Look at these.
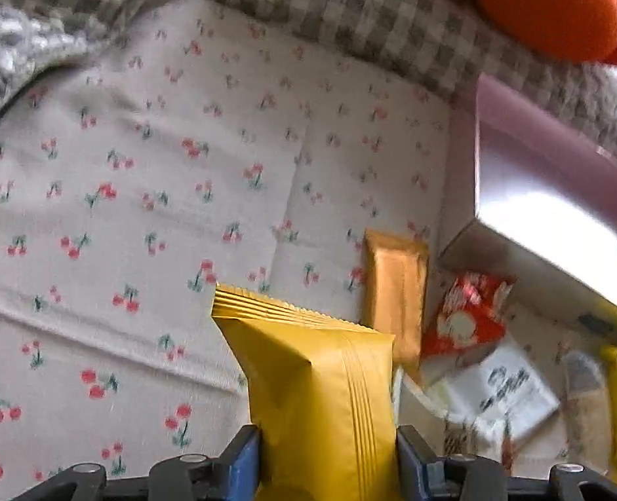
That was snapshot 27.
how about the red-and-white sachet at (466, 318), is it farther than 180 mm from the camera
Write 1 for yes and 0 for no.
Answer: 1
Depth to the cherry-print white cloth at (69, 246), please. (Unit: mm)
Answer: about 231 mm
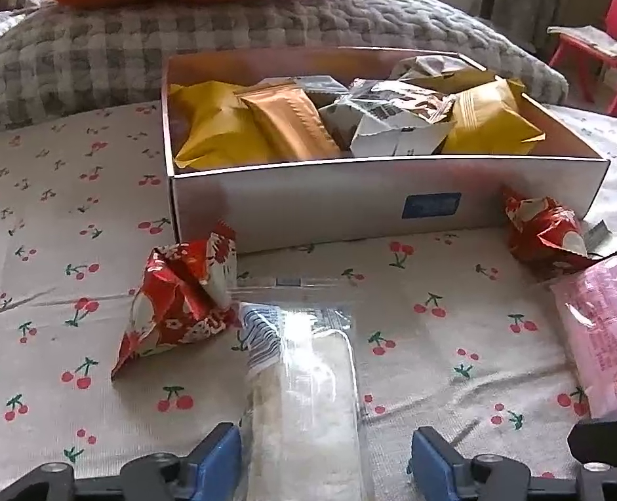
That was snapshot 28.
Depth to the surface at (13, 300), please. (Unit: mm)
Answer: about 206 mm
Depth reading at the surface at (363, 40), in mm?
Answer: about 413 mm
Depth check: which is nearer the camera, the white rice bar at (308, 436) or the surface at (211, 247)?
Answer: the white rice bar at (308, 436)
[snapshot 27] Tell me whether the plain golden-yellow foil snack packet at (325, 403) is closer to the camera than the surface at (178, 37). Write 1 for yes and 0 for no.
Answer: 1
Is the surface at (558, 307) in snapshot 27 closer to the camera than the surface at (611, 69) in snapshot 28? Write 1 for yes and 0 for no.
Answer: 1
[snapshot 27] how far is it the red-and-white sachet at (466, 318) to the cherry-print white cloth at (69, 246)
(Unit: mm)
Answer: about 213 mm
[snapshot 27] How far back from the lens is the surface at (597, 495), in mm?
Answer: about 74 mm
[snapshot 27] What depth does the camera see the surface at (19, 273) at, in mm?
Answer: about 213 mm
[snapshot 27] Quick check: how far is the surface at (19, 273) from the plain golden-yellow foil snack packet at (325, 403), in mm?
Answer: about 178 mm
